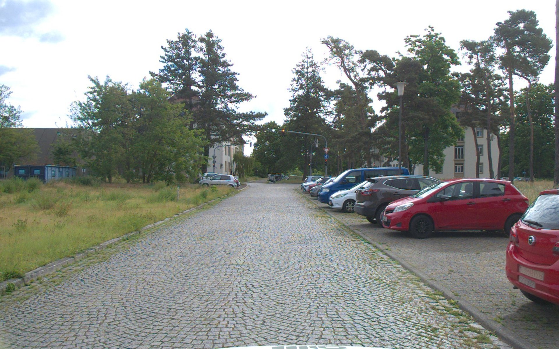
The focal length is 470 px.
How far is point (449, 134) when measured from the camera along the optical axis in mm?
58015

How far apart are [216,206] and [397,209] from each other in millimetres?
13745

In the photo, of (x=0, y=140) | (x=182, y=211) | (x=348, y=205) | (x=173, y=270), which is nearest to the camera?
(x=173, y=270)

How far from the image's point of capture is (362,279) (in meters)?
7.19

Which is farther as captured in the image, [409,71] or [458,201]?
[409,71]

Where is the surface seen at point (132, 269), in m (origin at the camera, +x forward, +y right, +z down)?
(7.77, -2.50, 1.55)

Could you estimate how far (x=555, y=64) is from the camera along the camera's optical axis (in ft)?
87.2

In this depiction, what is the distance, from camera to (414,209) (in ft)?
40.0

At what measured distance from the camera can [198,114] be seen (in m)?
63.3

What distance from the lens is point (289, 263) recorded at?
821 cm

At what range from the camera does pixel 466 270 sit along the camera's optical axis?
26.5ft

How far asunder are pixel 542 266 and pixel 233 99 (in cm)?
6287

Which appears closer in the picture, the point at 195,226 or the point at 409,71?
the point at 195,226

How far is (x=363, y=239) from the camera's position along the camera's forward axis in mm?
12290

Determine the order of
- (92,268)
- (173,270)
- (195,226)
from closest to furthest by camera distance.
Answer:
(173,270), (92,268), (195,226)

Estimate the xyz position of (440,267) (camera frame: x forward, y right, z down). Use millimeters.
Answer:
(8359, 2777, 1618)

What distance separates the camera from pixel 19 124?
71.0m

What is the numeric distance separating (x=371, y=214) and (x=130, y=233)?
7.24m

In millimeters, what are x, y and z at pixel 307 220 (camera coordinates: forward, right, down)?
(16437, 802, 1619)

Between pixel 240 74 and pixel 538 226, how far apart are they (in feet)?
224

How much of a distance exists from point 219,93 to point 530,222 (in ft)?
215

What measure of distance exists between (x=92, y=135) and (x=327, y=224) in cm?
3347
